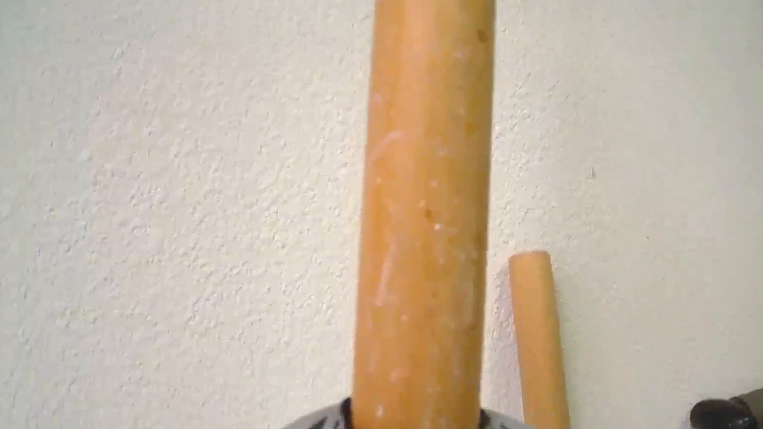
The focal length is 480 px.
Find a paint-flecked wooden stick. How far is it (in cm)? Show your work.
Pixel: (427, 174)
Edges: (362, 203), (487, 208)
Size in pixels = sqrt((487 - 362)^2 + (208 - 203)^2) = 125 px
Real size ≈ 2.9 cm
Depth = focal length * real size / size in pixels = 480 * 2.9 / 125 = 11.1 cm
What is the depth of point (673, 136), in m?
0.41
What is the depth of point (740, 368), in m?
0.43
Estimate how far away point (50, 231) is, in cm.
26.4
